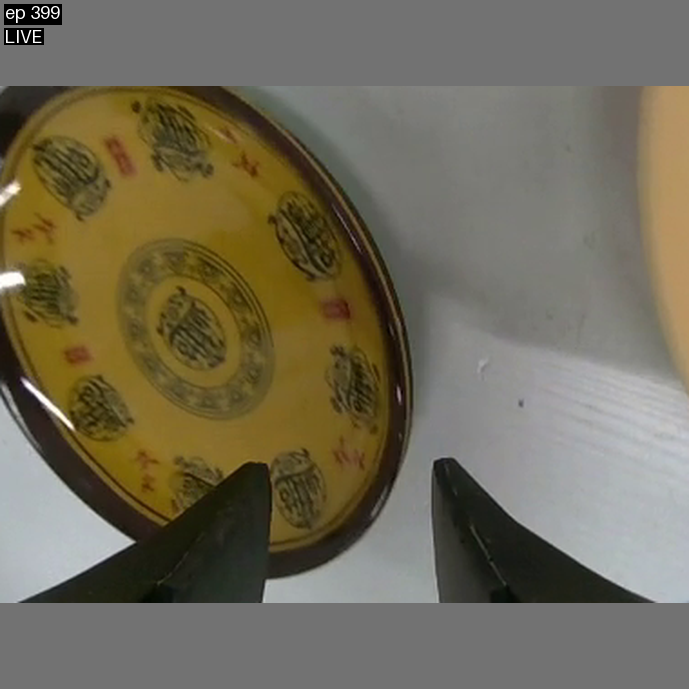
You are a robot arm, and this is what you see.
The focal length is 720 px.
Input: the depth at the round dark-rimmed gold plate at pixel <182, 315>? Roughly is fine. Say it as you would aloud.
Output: twenty-one centimetres
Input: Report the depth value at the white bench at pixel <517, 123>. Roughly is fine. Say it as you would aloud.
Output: fifteen centimetres
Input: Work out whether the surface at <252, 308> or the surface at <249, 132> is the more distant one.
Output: the surface at <252, 308>
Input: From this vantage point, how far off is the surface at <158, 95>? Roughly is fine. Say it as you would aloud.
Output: seventeen centimetres
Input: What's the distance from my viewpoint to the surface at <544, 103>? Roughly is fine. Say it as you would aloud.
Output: fifteen centimetres
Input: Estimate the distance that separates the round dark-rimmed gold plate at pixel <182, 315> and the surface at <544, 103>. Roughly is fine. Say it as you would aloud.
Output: eleven centimetres
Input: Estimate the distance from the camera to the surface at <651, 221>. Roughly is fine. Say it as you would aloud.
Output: twelve centimetres
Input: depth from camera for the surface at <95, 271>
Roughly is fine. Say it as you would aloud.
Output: twenty-two centimetres
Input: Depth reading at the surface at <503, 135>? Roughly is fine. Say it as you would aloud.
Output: sixteen centimetres
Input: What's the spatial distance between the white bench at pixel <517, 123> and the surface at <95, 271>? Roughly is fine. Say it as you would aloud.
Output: thirteen centimetres
